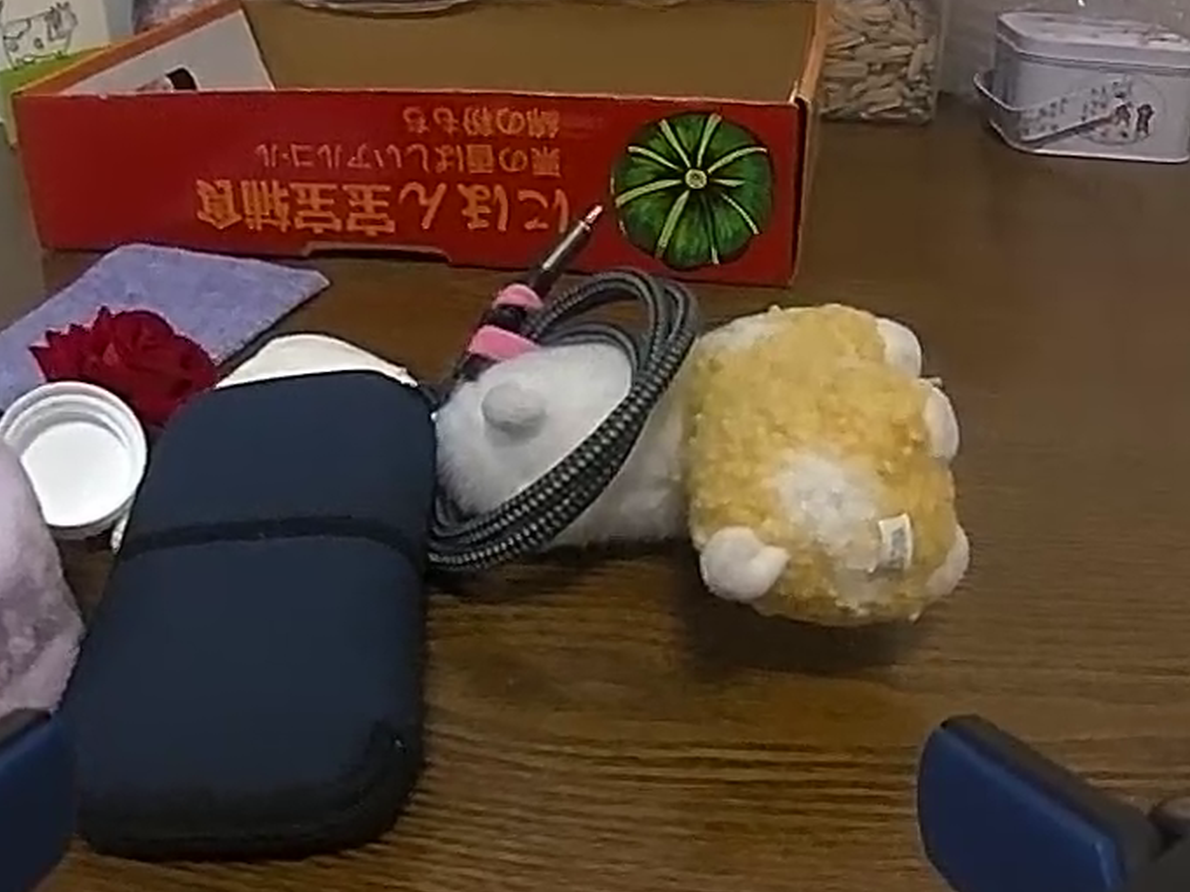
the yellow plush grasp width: 5.5 cm
